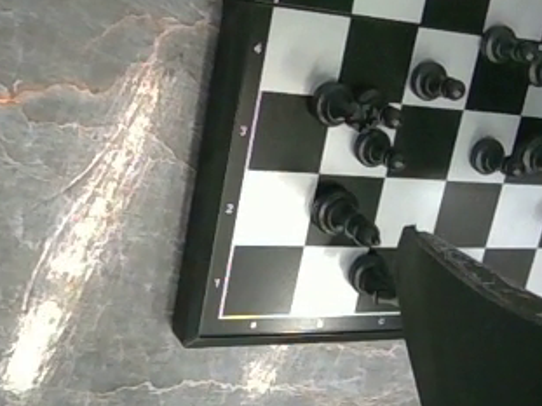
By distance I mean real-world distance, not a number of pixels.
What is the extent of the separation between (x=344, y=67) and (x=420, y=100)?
40mm

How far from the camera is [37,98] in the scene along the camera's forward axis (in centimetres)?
26.7

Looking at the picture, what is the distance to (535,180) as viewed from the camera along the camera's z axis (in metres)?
0.359

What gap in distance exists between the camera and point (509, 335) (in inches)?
3.93

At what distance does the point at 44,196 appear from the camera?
0.921 feet

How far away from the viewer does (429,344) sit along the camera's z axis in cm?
13.1

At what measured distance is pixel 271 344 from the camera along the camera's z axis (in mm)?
331

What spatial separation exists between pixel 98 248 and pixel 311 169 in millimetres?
91

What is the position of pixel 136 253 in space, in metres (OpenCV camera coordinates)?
(-0.055, 0.020, 0.306)

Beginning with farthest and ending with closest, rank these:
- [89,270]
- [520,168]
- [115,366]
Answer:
[520,168] > [115,366] > [89,270]

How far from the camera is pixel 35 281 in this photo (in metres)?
0.292

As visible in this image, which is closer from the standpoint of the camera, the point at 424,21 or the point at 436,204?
the point at 424,21

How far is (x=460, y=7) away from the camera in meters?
0.309

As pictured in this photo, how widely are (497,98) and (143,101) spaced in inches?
6.06

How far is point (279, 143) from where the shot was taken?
0.296 metres

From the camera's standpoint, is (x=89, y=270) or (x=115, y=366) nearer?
(x=89, y=270)

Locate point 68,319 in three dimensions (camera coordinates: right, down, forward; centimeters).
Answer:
(-8.3, 4.7, 30.4)

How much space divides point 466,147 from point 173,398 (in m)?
0.170

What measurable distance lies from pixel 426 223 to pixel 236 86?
113 millimetres

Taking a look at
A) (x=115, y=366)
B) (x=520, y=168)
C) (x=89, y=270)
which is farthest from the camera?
(x=520, y=168)

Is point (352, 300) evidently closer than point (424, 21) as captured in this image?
No

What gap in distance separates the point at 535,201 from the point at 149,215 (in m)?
0.182

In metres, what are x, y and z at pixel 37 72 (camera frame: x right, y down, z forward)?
(-0.085, -0.047, 0.264)
